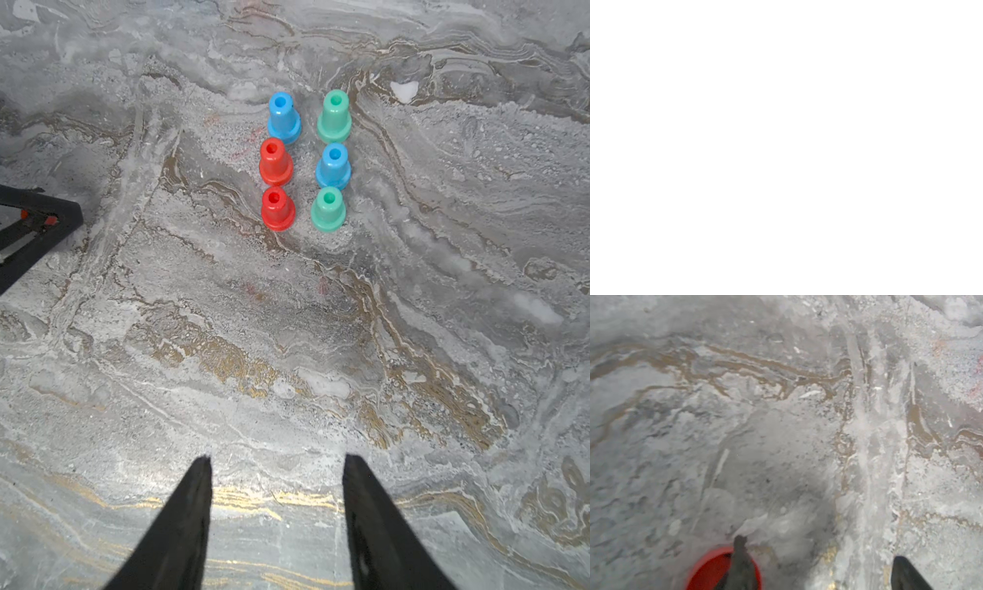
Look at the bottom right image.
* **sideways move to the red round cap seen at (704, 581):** 1.6 in to the left
